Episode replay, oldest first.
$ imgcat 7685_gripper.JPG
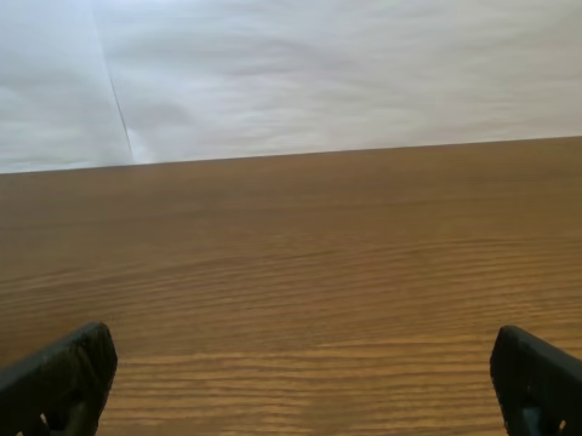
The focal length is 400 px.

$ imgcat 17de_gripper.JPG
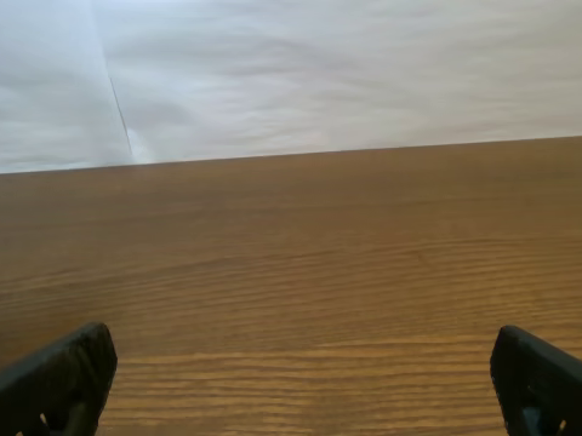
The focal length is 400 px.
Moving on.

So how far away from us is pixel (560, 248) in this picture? about 39.4 centimetres
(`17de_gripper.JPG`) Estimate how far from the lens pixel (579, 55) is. about 56.4 centimetres
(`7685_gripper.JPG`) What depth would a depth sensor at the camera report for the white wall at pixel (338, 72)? about 56.9 centimetres
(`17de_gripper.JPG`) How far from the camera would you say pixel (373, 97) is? about 58.9 centimetres
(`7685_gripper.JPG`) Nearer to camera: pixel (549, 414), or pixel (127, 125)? pixel (549, 414)
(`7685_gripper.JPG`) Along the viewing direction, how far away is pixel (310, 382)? about 28.4 centimetres
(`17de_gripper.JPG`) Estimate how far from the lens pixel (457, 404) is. about 26.1 centimetres
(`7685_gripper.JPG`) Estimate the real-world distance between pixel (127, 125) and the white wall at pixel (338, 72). about 32.4 centimetres
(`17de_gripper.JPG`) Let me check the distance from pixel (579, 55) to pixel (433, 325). about 50.5 centimetres
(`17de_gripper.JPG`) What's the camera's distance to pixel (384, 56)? about 55.7 centimetres
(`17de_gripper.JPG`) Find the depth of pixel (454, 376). about 28.0 centimetres
